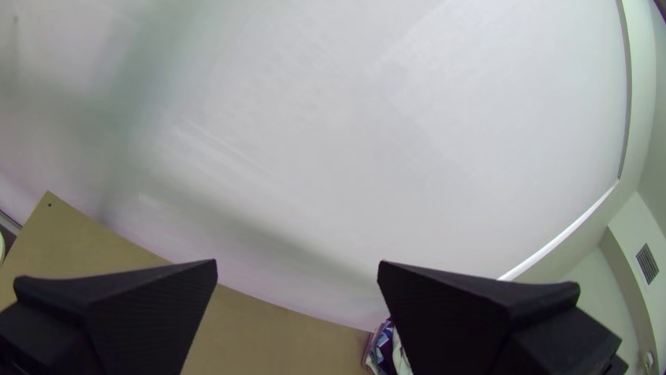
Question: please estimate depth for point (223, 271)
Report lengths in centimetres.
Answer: Approx. 62.1cm

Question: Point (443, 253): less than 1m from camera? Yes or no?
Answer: Yes

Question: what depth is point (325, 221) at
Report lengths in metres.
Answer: Approx. 0.556m

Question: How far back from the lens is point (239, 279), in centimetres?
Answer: Approx. 65.0cm

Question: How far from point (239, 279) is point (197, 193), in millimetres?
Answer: Approx. 301mm

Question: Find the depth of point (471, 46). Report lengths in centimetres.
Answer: Approx. 34.9cm

